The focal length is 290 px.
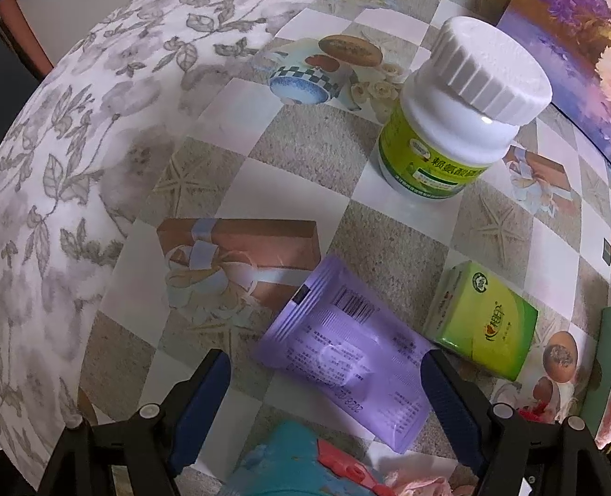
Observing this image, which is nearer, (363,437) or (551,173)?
(363,437)

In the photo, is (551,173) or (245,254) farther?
(551,173)

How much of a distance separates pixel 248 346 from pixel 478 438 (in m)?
0.116

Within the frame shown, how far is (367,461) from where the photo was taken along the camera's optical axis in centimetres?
12.7

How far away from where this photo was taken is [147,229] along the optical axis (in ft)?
0.507

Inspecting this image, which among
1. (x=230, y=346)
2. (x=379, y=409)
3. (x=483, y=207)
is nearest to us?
(x=379, y=409)

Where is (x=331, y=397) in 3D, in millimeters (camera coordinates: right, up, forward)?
(12, -72, 125)

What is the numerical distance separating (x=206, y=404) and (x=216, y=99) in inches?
7.42

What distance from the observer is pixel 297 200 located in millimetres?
161

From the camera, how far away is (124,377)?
5.25 inches

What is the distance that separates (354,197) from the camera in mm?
162

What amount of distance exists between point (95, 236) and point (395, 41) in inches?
11.33

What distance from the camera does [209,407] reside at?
0.086m

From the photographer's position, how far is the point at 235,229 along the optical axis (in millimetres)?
156

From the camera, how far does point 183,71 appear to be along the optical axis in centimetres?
18.8

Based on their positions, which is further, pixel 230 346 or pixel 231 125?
pixel 231 125

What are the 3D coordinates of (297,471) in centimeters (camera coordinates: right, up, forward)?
(-0.4, -7.5, 7.5)

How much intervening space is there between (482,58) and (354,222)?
110mm

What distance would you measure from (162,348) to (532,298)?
24.0 centimetres

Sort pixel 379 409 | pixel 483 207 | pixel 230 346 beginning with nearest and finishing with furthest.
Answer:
pixel 379 409, pixel 230 346, pixel 483 207

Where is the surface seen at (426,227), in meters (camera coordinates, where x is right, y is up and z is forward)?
(0.072, 0.013, 0.160)

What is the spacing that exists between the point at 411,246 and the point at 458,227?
3.7 cm

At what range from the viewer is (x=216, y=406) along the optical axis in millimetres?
92
